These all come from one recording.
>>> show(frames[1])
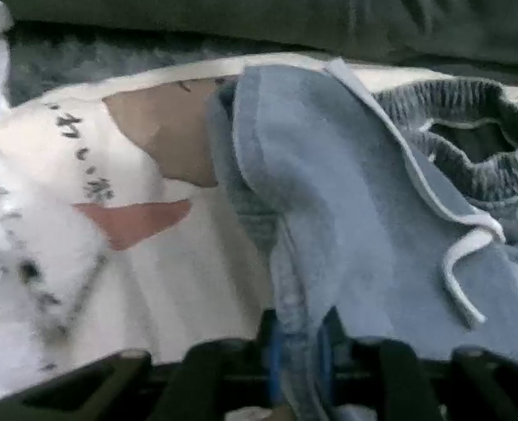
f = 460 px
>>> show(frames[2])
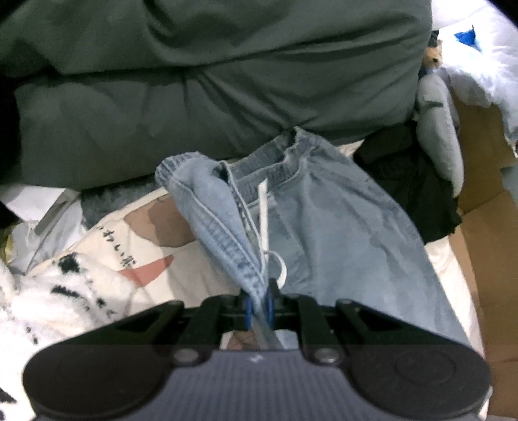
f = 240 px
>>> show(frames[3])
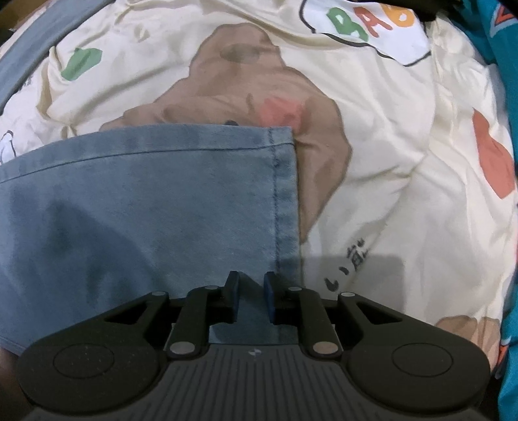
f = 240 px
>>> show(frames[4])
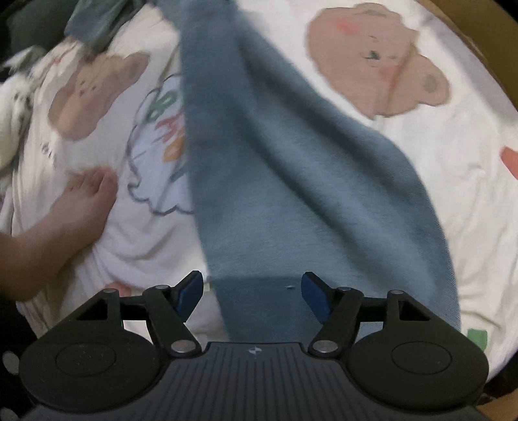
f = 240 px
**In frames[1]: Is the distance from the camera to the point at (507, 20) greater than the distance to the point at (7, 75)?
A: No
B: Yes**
B

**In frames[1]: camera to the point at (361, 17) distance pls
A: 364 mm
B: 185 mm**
A

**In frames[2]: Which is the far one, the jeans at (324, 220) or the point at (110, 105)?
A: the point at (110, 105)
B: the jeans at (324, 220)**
B

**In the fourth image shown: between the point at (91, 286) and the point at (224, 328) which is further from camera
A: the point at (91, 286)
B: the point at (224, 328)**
A

